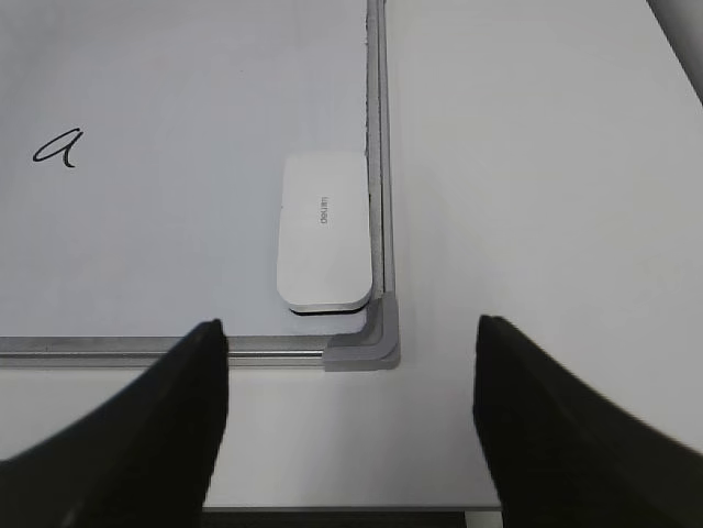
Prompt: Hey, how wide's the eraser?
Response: 65 mm

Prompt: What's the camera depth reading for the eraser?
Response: 373 mm

